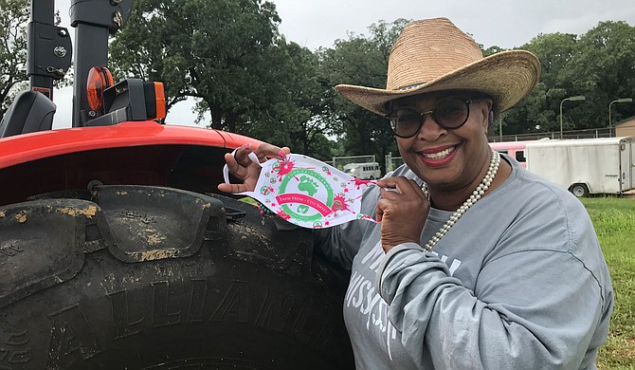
Would you say the straw cowboy hat lies more than 3m from where the camera is?
No
distance camera the pearl necklace
Use metres. Digits only.
1.34
Camera-to-face mask at pixel (308,191) range (metres)? Digits only.
1.47
Find the depth of the woman. Use metres. Digits only.
1.31
